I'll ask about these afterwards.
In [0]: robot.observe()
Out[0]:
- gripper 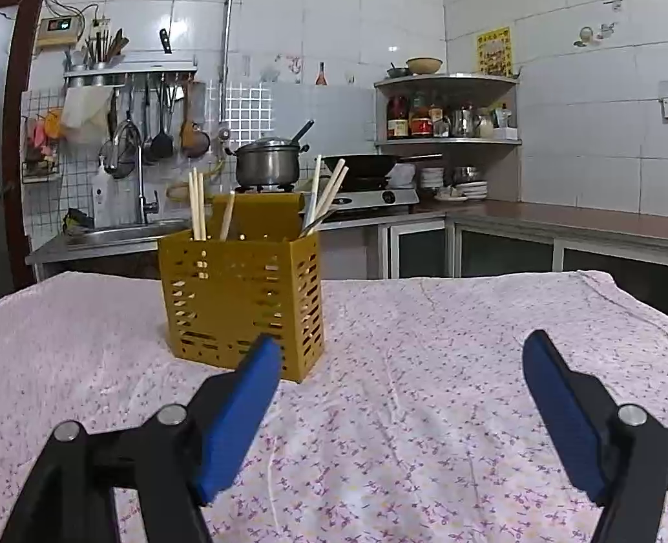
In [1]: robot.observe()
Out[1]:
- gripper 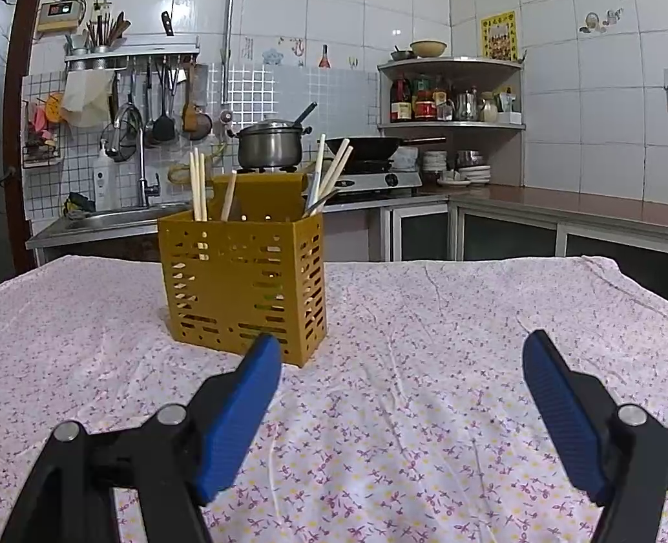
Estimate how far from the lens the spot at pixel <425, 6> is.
190.6 cm
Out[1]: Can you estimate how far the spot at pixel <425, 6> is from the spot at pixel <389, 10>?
27.7 cm
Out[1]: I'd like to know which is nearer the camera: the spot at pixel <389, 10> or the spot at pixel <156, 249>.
the spot at pixel <156, 249>
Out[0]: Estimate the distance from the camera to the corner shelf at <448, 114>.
192.4 cm
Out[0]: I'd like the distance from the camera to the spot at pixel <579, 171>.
150.6 cm
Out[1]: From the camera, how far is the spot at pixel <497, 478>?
20.1 cm
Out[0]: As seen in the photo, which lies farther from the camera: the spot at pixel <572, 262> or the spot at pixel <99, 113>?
the spot at pixel <99, 113>
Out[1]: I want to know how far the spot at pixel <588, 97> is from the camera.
137.2 cm
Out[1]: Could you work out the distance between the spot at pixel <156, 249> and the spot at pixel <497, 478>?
116.5 cm
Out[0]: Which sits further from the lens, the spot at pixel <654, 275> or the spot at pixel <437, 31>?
the spot at pixel <437, 31>
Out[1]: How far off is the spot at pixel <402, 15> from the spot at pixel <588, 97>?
112.6 cm
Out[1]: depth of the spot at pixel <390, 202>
140.9 cm
